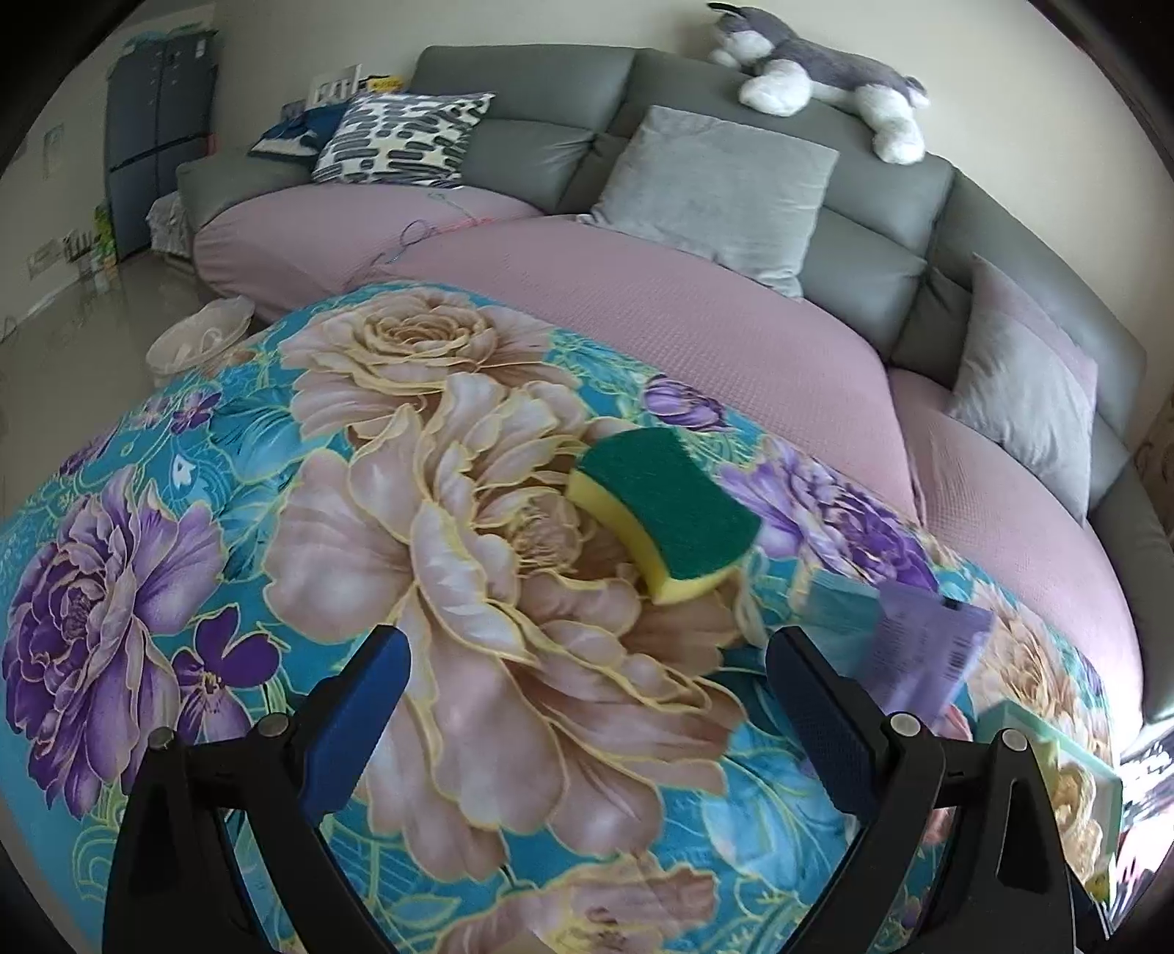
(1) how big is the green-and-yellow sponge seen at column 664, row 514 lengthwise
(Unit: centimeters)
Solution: Approx. 9.9 cm.
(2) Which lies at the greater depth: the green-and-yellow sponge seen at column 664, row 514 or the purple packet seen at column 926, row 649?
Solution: The green-and-yellow sponge.
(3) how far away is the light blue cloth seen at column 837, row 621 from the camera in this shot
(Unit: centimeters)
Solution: Approx. 18.8 cm.
